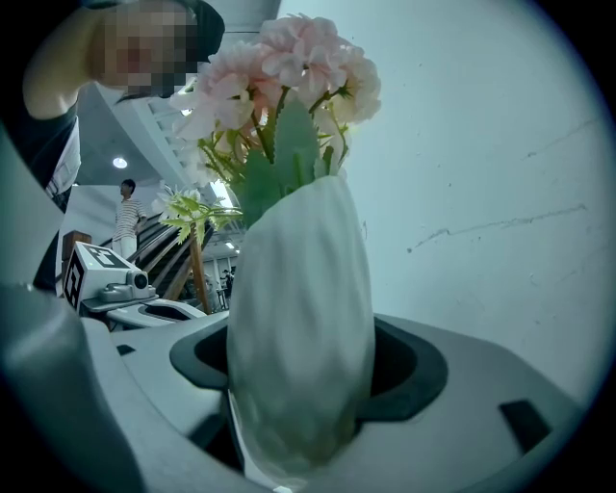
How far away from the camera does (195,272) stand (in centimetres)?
235.4

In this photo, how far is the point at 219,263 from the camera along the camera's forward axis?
11.907ft

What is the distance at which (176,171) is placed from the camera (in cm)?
178.3
